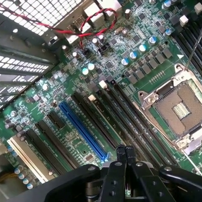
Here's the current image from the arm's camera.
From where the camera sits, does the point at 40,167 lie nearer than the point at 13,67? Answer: no
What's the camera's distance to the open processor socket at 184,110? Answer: 20.2 centimetres
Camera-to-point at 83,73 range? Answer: 21.3 centimetres
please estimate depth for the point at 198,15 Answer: 17.6 centimetres
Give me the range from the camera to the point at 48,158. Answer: 22.5 centimetres
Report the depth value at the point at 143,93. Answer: 20.5 centimetres
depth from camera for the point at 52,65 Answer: 20.8 centimetres
